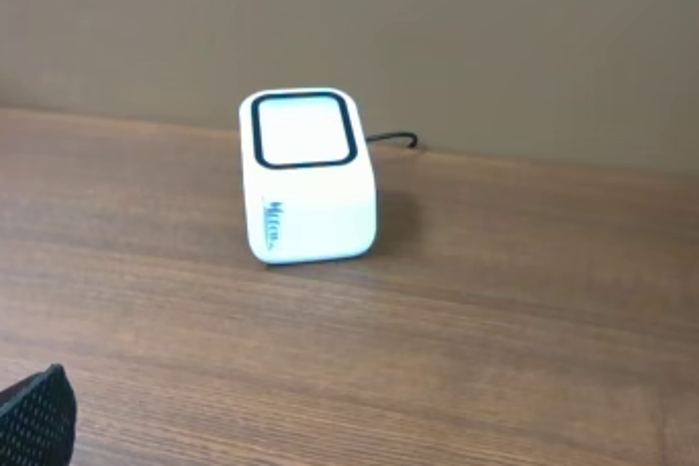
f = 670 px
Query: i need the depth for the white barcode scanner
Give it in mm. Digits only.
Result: 465
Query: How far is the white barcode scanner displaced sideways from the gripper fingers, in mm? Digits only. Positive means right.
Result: -63
